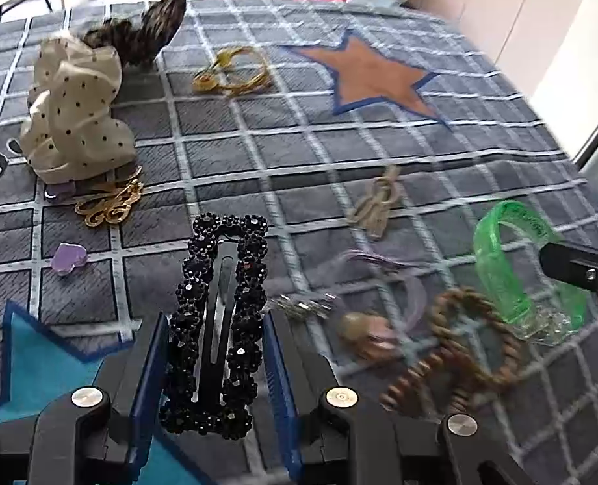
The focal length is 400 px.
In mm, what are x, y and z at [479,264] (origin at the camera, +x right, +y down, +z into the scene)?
(80, 10, 164)

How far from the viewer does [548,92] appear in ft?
3.582

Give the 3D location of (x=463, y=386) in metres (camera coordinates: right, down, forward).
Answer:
(0.084, 0.071, 0.179)

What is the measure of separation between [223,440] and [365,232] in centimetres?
13.3

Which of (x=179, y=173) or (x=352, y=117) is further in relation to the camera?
(x=352, y=117)

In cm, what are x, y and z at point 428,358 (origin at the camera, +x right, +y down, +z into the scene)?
(6.3, 5.5, 18.0)

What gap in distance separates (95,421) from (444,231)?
8.71 inches

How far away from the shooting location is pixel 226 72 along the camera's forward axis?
0.918ft

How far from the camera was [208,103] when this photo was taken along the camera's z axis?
0.259 metres

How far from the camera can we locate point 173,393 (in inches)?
3.97

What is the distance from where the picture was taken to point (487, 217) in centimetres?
17.5

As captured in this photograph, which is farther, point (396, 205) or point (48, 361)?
point (396, 205)

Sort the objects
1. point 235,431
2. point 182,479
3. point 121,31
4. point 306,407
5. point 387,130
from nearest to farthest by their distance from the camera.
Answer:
point 306,407, point 235,431, point 182,479, point 121,31, point 387,130

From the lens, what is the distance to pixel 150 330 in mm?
97

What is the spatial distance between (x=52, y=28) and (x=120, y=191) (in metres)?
0.240

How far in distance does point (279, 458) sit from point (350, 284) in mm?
93

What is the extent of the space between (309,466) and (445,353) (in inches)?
5.39

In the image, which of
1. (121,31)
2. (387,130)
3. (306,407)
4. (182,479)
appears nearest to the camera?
(306,407)

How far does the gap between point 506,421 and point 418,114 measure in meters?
0.233

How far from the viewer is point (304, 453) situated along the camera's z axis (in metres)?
0.069

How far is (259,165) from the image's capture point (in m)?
0.235

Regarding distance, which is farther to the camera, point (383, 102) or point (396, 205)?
point (383, 102)

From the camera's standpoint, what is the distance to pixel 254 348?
11.3 cm
